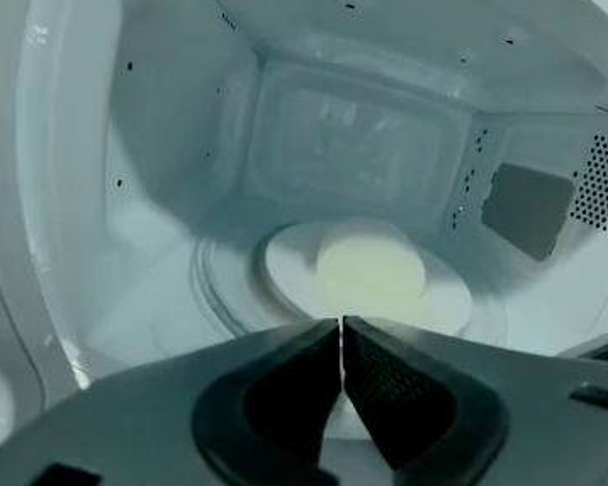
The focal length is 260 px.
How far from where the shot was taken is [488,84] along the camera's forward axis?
0.578ft

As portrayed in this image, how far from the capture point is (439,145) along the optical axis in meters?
0.286

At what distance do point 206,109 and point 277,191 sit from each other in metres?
0.149

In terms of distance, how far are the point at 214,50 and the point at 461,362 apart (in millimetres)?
226

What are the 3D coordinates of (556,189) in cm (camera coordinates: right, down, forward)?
(20.2, -3.5, 14.6)

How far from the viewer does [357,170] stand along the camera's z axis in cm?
31.6

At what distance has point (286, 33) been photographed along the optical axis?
0.170 meters

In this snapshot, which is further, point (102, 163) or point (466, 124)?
point (466, 124)

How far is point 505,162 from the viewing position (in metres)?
0.210

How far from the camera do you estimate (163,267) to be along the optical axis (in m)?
0.161

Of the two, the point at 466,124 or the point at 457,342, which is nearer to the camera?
the point at 457,342

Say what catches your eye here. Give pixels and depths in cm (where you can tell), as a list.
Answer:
- pale yellow mound (371, 264): 16.3 cm
- white round plate (439, 296)

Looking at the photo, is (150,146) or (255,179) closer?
(150,146)

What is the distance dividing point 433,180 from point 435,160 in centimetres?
2.8

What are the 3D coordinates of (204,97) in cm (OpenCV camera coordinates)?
(-8.4, -11.4, 18.3)

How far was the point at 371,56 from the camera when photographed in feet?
0.644

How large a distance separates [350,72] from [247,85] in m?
0.117

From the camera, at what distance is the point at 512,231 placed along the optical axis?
19.6 cm
